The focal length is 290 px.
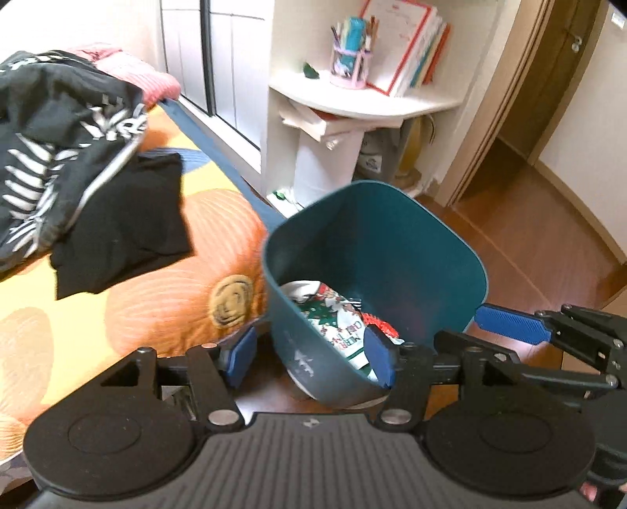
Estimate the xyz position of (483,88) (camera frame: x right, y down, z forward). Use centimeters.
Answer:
(53.6, -53.3, 67.2)

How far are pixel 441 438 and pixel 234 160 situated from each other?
1.08 m

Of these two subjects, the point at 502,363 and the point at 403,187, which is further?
the point at 403,187

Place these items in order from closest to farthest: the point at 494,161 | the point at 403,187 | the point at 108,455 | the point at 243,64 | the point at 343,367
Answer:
the point at 108,455, the point at 343,367, the point at 243,64, the point at 403,187, the point at 494,161

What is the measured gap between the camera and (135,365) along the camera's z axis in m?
0.09

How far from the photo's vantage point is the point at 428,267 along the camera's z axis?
40.6 centimetres

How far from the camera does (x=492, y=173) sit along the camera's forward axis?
50.48 inches

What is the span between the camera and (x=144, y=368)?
0.271ft

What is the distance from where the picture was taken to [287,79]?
2.045 feet

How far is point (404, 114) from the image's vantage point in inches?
23.61

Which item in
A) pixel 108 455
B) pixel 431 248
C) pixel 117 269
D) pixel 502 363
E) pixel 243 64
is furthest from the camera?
pixel 243 64

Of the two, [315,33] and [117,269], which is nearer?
[117,269]

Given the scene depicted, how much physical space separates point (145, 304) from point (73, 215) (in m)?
0.18

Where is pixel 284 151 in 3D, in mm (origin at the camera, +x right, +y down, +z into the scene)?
(-77, -323, 820)

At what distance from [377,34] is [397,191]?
529 millimetres

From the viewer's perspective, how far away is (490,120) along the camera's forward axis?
0.73 meters

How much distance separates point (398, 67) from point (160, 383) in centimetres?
76.7

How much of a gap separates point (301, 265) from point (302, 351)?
13.9 centimetres

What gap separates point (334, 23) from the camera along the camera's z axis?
563mm

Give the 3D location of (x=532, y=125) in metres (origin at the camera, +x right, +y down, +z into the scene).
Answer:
(1.436, -0.878, 1.330)

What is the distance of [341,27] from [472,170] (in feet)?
2.29

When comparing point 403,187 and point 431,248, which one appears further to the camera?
point 403,187

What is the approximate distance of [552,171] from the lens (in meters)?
1.37
